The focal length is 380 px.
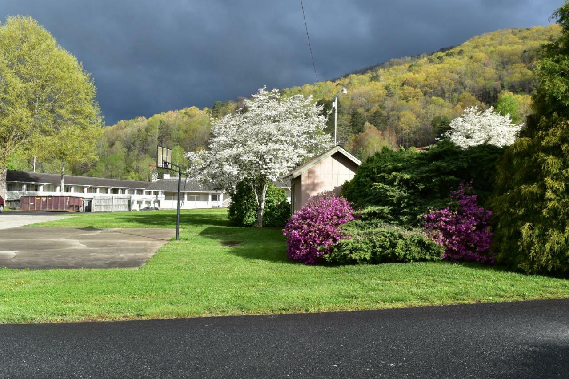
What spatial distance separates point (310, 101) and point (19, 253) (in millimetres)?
25471

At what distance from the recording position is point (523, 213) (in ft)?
24.8

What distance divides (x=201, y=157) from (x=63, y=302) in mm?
18908

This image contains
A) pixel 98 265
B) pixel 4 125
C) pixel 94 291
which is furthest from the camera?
pixel 4 125

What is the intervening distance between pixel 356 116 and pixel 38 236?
6047cm

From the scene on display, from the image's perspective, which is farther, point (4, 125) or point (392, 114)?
point (392, 114)

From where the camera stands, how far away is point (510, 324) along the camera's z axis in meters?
4.70

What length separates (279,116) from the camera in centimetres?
2641

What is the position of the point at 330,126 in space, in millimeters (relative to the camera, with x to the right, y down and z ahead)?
(7518, -10242, 62531)

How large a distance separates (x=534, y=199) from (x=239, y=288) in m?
5.92

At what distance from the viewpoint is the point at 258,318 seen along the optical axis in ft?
17.0

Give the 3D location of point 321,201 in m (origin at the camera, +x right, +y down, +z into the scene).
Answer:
(1.03, 0.33, 10.59)

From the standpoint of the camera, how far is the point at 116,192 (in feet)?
219

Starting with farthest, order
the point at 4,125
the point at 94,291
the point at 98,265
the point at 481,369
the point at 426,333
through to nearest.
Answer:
the point at 4,125
the point at 98,265
the point at 94,291
the point at 426,333
the point at 481,369

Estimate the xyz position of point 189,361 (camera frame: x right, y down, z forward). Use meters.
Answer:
(-0.93, 1.68, 3.73)

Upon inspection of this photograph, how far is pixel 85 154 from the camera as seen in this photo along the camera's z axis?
39250 millimetres

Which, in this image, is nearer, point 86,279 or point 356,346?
point 356,346

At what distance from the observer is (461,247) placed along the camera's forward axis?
8641 millimetres

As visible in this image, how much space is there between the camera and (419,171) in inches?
411

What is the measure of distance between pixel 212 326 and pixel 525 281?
18.1 ft

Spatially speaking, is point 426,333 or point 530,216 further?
point 530,216

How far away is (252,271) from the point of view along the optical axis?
8.88 metres

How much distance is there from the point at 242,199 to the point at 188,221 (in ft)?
16.2
